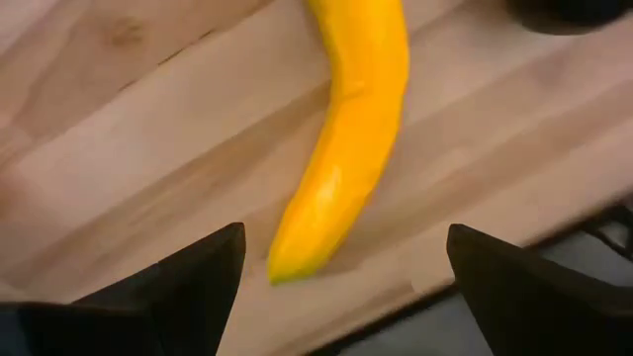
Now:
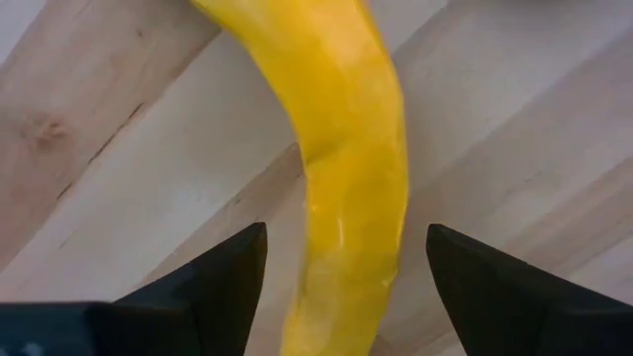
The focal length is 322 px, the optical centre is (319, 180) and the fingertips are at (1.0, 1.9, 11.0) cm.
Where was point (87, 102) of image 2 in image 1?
[168, 17]
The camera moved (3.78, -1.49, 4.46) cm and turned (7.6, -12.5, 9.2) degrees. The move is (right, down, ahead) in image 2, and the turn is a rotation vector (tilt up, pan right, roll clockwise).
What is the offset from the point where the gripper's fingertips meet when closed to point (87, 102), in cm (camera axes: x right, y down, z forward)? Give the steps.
Same point in image 1: (168, 17)
Lens distortion: small
Corrected for the turn = (168, 17) rotated by (-7.6, 12.5, -9.2) degrees = (234, 95)
Disparity in x = 234 - 87 = 147 px
Pixels from centre = 234 - 319 = -85 px
Depth = (focal length * move right - pixels from centre * move ahead) / disparity = (322 * 3.78 - (-85) * 4.46) / 147 = (1217.16 - (-379.1)) / 147 = 1596.26 / 147 = 10.9 cm
Right of the camera ≈ -8.0 cm
Down from the camera ≈ -2.7 cm
Offset = (right, down, depth) - fingertips = (-8.0, -2.7, 10.9) - (1.0, 1.9, 11.0) = (-9.0, -4.6, -0.1) cm
Between the fingers? no
